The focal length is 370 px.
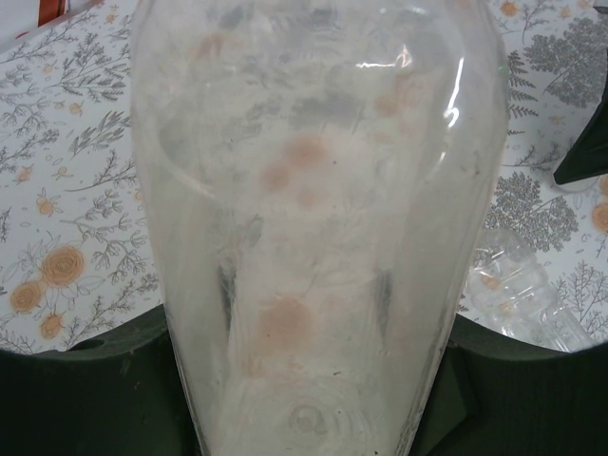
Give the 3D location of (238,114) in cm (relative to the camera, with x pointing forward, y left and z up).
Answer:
(31.0, 5.1, 9.5)

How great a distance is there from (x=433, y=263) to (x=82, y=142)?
0.374 metres

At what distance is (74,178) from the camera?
382 millimetres

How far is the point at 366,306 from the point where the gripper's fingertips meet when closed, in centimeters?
14.7

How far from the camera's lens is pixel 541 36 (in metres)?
0.440

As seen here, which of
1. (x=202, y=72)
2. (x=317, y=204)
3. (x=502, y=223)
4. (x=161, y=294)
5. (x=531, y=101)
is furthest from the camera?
(x=531, y=101)

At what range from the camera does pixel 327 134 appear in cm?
30.1

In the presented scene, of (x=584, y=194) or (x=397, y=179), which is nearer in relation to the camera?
(x=397, y=179)

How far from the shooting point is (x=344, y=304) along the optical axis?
286 millimetres

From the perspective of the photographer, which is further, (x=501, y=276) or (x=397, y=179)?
(x=501, y=276)

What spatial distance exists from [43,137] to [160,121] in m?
0.170

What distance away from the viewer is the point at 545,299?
13.50 inches

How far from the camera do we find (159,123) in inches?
12.81

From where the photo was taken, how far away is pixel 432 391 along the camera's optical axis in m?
0.078

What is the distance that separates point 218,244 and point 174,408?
9.30 inches

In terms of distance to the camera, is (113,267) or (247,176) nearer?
(247,176)

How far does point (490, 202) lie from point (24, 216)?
46.8 centimetres

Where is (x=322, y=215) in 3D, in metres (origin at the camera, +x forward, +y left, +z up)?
(0.291, -0.017, 0.011)

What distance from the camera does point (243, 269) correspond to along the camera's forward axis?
31.0cm

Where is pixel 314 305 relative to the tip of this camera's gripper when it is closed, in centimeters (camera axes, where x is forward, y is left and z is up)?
(14.2, -1.0, -4.1)

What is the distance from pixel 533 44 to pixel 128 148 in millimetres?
480

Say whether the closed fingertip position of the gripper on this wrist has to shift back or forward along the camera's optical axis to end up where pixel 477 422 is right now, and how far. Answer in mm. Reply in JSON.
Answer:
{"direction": "back", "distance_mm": 88}

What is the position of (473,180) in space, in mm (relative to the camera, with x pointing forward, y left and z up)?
(369, -173, 48)

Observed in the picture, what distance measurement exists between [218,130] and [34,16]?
0.355 meters

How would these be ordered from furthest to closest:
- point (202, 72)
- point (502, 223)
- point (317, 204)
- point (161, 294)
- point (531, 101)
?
1. point (531, 101)
2. point (502, 223)
3. point (161, 294)
4. point (202, 72)
5. point (317, 204)

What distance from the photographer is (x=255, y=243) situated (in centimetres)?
30.4

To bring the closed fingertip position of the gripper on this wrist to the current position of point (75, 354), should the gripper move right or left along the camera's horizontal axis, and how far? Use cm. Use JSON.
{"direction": "left", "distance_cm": 4.2}
